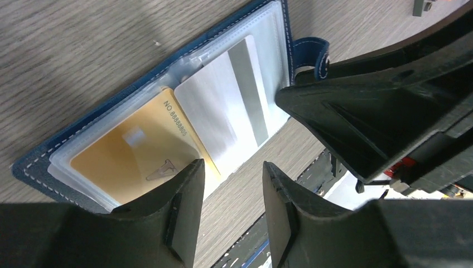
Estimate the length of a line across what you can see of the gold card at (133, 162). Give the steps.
Physical size ≈ 5.4 cm
Edge pixels: (96, 184), (193, 130)
Apparent size = √((193 − 96)² + (184 − 130)²) = 111 px
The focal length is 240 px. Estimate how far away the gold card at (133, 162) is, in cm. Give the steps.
Distance = focal length × physical size / apparent size = 240 × 5.4 / 111 = 11.7 cm
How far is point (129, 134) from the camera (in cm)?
11.4
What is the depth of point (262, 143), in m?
0.189
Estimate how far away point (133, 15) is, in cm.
9.9
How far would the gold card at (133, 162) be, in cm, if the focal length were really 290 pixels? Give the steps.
Distance = focal length × physical size / apparent size = 290 × 5.4 / 111 = 14.1 cm
